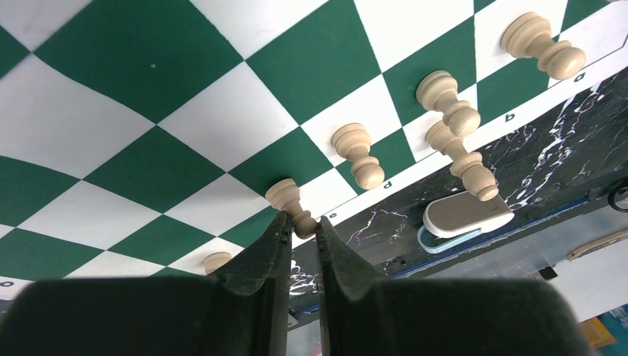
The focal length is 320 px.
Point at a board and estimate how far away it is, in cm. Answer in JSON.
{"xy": [177, 101], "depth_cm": 10.2}
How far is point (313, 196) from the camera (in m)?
0.17
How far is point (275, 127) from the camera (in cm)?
12.4
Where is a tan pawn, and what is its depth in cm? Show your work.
Position in the image: (529, 42)
Endpoints: (509, 25), (580, 69)
Size in pixels = √((580 − 509)² + (69 − 25)²) = 84 px
Actual size ≈ 2.9 cm
Depth = focal length × actual size ÷ size in pixels = 320 × 2.9 ÷ 84 = 11.0 cm
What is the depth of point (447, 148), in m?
0.15
